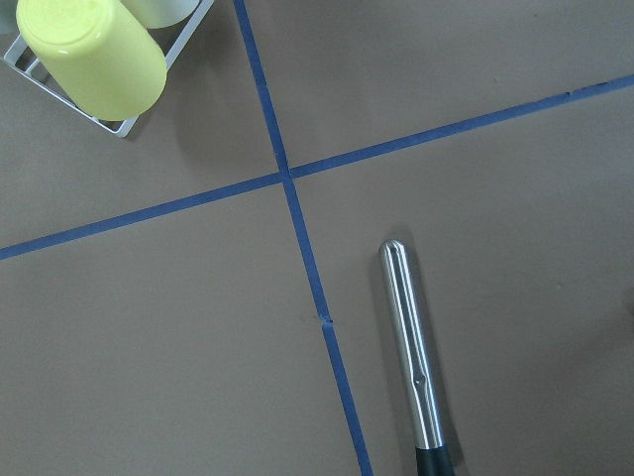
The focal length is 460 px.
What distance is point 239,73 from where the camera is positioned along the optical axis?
42.4 centimetres

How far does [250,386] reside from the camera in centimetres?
40.7

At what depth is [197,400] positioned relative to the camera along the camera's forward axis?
0.408 metres

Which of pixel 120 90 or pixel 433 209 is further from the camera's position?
pixel 433 209

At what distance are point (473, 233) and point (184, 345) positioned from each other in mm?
275

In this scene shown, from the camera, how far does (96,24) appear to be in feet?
0.888

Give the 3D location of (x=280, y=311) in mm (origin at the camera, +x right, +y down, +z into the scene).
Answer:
(-33, 63, 410)

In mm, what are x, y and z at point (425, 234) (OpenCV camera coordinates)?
(96, -5, 410)

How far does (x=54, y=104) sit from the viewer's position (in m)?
0.429

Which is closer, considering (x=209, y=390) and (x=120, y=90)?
(x=120, y=90)

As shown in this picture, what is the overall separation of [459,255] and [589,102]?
0.594 ft

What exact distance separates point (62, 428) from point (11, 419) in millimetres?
49

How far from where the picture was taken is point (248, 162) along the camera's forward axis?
419 millimetres

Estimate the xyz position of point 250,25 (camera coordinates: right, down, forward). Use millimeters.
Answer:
(-62, -199, 426)

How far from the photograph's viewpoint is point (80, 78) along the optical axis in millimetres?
294

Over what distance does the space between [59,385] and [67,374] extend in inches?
0.47

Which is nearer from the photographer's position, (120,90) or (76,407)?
(120,90)

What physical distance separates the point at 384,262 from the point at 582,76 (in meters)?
0.246

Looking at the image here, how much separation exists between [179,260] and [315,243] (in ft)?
0.405

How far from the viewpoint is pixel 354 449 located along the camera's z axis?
40.0cm

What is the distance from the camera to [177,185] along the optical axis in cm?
42.0
